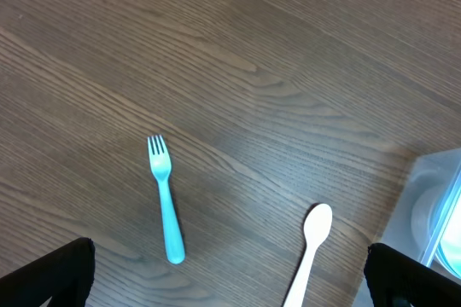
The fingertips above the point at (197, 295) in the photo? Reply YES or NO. YES
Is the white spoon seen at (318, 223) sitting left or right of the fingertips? right
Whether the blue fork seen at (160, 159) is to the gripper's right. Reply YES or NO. NO
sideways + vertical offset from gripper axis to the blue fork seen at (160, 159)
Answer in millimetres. left by 89mm / down by 85mm
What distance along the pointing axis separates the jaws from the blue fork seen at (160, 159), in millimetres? 235mm
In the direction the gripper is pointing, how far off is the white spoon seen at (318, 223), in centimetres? 20.3cm
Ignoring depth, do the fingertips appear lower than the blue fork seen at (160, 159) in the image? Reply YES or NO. YES
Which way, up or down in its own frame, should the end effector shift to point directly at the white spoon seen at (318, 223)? down
